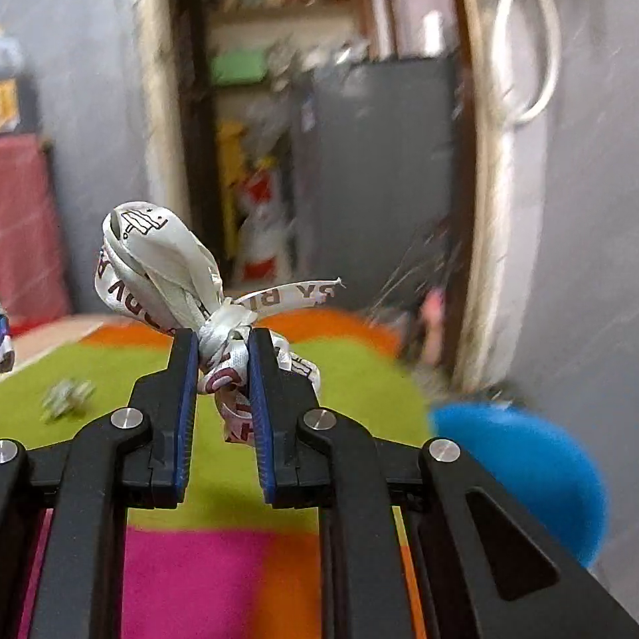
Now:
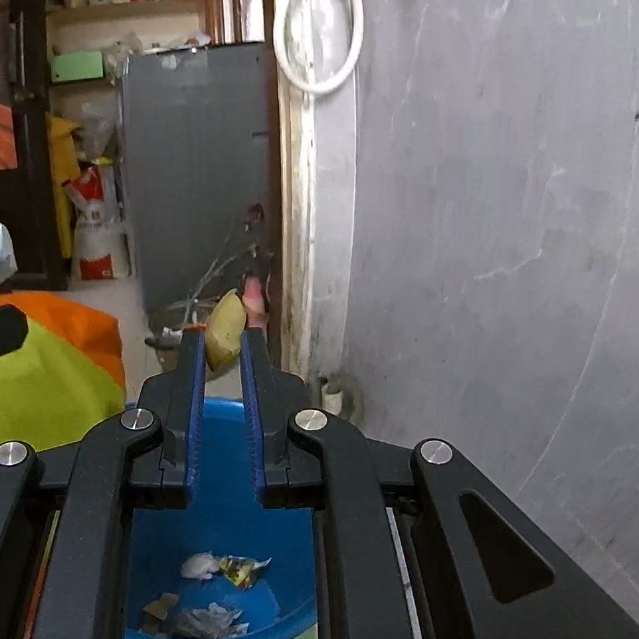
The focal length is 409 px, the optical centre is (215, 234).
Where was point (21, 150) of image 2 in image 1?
[192, 151]
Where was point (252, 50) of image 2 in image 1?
[432, 66]
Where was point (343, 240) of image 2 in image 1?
[527, 257]
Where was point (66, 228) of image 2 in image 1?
[230, 229]
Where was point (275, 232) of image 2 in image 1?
[466, 246]
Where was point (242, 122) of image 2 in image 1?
[425, 135]
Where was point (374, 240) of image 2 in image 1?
[557, 259]
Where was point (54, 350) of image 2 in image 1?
[393, 370]
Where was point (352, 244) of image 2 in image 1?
[533, 261]
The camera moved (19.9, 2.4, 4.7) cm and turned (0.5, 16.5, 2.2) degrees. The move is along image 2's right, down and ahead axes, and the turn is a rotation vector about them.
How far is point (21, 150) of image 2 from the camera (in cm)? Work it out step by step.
In image 1: (192, 151)
Lens distortion: too large to triangulate
Depth ≈ 143.0 cm
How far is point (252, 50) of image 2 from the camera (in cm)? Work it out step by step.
In image 1: (432, 66)
Lens distortion: too large to triangulate
Depth ≈ 108.7 cm
